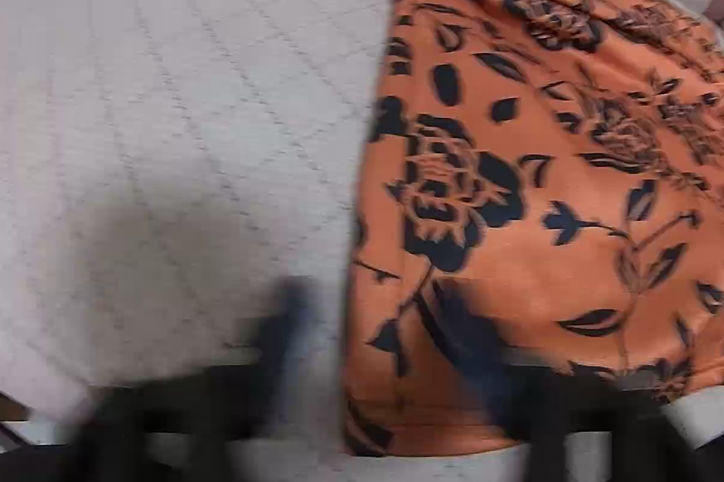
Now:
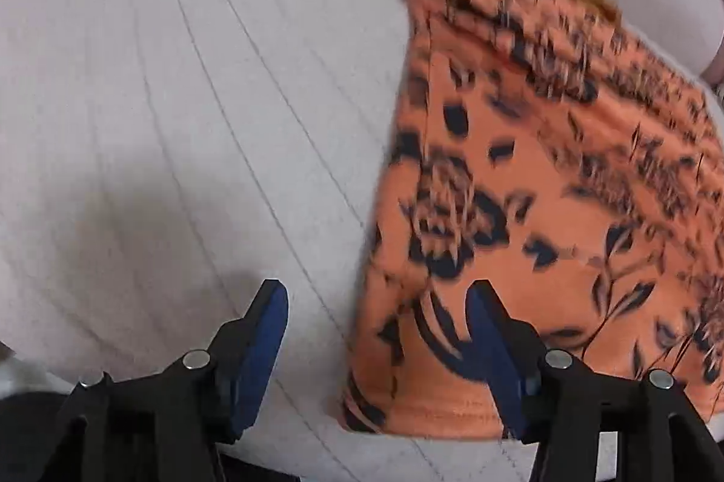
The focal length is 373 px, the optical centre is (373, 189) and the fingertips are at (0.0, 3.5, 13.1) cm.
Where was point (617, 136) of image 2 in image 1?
[632, 81]
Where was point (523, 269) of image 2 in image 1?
[543, 242]
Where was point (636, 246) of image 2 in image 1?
[664, 202]
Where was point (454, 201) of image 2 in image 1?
[454, 176]
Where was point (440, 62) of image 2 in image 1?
[424, 25]
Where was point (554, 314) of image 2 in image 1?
[580, 293]
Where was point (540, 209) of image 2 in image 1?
[555, 172]
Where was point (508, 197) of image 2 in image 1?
[518, 162]
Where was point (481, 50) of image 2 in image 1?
[469, 6]
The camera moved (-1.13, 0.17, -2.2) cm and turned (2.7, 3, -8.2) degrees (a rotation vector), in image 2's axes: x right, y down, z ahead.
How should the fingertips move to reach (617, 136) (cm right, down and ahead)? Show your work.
Match in image 1: (632, 81)
Lens distortion: too large to triangulate
Estimated depth ~ 25.7 cm
Right of the camera ~ 20.1 cm
Down from the camera ~ -4.4 cm
Offset = (right, down, depth) - fingertips = (20.1, -4.4, 25.7) - (0.0, 3.5, 13.1) = (20.1, -7.9, 12.6) cm
Would the fingertips close on that exact spot? no
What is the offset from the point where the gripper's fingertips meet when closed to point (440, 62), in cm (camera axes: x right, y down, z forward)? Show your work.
Match in image 1: (424, 25)
Lens distortion: too large to triangulate
Estimated depth ~ 22.3 cm
Right of the camera ~ 4.2 cm
Down from the camera ~ -8.0 cm
Offset = (right, down, depth) - fingertips = (4.2, -8.0, 22.3) - (0.0, 3.5, 13.1) = (4.2, -11.5, 9.2) cm
Would the fingertips close on that exact spot? no
